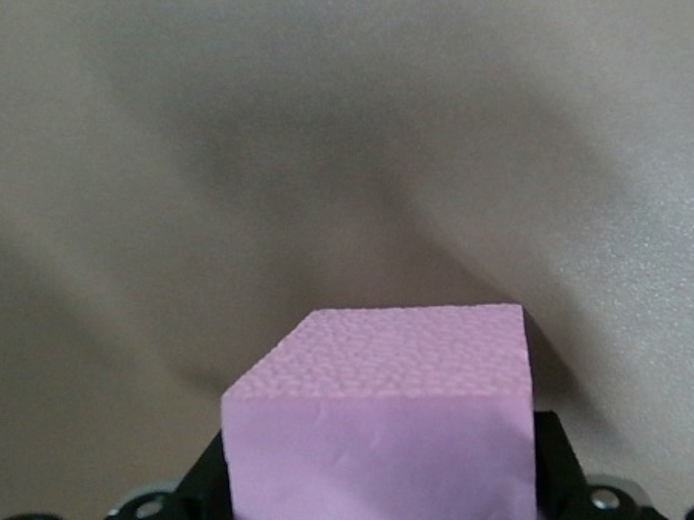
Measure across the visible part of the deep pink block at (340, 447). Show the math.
Actual span ~ 5.7 cm
Edge pixels: (226, 452), (532, 441)
Span in the image = sqrt((532 - 226)**2 + (452 - 441)**2) = 306 px
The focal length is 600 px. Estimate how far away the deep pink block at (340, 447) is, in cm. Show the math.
Depth = focal length * actual span / span in the image = 600 * 5.7 / 306 = 11.2 cm
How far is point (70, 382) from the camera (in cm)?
18.3
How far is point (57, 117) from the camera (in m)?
0.175
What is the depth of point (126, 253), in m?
0.176
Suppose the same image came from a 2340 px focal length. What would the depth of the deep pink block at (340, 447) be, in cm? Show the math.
Depth = focal length * actual span / span in the image = 2340 * 5.7 / 306 = 43.6 cm
